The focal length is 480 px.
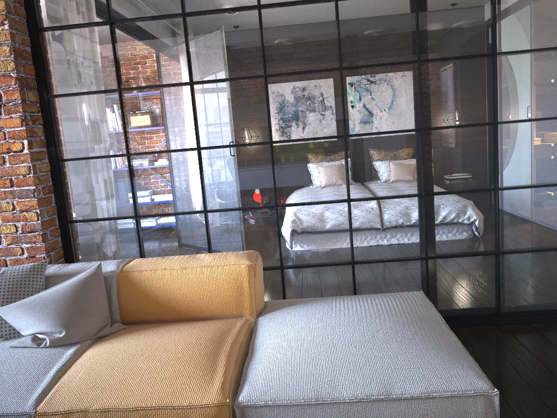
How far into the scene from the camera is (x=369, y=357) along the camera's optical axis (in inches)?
70.5

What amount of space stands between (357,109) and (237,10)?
864 millimetres

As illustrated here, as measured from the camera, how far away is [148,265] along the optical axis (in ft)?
8.03

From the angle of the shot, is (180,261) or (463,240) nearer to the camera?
(180,261)

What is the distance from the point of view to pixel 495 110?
270 centimetres

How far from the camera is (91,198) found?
2.91 metres

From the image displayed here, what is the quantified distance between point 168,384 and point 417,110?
1946mm

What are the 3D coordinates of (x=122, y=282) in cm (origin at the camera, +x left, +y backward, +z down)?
(77, -239, 35)

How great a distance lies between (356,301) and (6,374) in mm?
1527

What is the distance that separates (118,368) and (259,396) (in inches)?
22.5

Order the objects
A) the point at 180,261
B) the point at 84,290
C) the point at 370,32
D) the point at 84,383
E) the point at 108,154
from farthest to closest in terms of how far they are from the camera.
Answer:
the point at 108,154 → the point at 370,32 → the point at 180,261 → the point at 84,290 → the point at 84,383

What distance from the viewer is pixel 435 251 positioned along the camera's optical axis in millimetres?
2843

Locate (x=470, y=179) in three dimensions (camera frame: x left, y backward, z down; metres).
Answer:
(-1.10, -2.77, -0.19)

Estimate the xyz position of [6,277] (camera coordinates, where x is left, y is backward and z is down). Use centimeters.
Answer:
(130, -231, 31)

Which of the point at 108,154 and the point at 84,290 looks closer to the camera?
the point at 84,290

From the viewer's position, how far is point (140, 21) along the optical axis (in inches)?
107

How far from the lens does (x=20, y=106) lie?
264 centimetres

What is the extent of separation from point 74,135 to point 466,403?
97.2 inches

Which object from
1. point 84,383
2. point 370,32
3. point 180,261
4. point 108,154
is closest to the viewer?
point 84,383

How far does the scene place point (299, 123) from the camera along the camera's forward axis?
277 centimetres

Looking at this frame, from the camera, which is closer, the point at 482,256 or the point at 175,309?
the point at 175,309

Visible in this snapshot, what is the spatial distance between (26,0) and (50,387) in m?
2.15

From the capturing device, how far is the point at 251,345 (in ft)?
6.81
